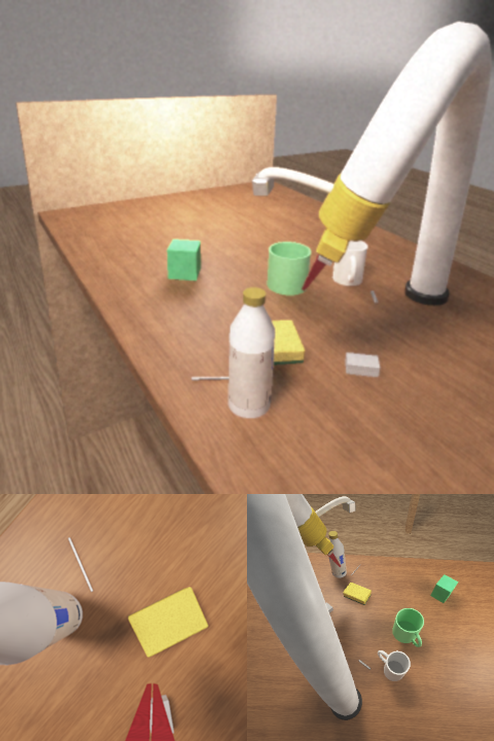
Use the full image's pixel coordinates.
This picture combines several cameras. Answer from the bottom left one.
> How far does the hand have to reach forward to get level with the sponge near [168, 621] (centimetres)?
The sponge near [168, 621] is 12.7cm ahead.
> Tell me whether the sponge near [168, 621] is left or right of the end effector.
Right!
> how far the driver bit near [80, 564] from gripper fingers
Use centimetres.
The fingertips are 19.7cm from the driver bit near [80, 564].
